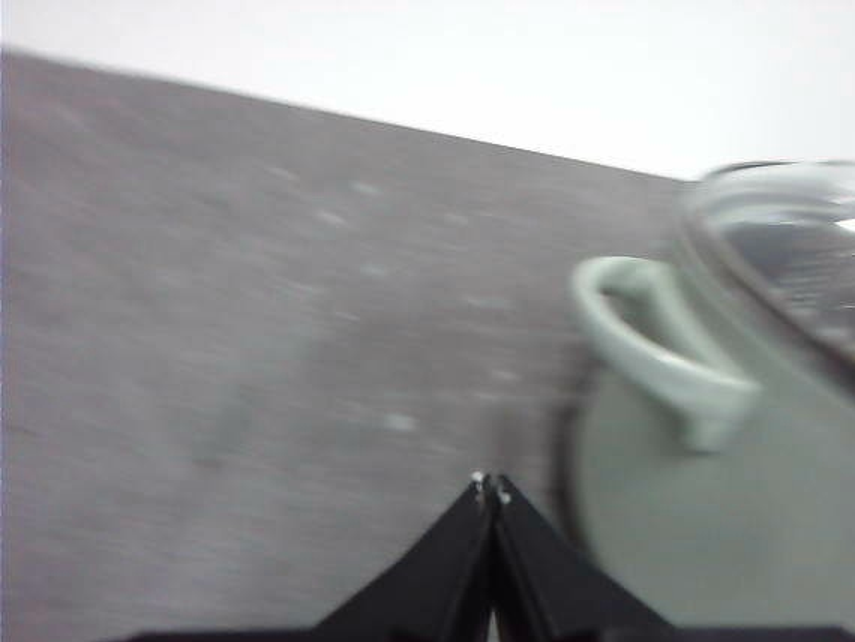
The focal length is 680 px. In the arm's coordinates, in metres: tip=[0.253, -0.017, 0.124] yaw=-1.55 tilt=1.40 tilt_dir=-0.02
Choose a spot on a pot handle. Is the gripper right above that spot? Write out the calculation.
Pot handle: pixel (692, 375)
Going straight down, the gripper lands: below the picture
Error right in the picture ≈ 0.054 m
Error up in the picture ≈ 0.056 m
Picture right, in the arm's axes = (cos(yaw), sin(yaw)) = (cos(-1.55), sin(-1.55)) = (0.021, -1.000)
Picture up, in the arm's axes = (-sin(yaw), cos(yaw)) = (1.000, 0.021)
Move = error right × picture right + error up × picture up = 0.054 × (0.021, -1.000) + 0.056 × (1.000, 0.021) = (0.057, -0.053) m
Target = tip + move = (0.253, -0.017) + (0.057, -0.053) = (0.310, -0.070) m
Length of the move = √(0.057² + (-0.053)²) = 0.078 m
Lined up (within 0.02 m)? 0.078 ≥ 0.02, so no
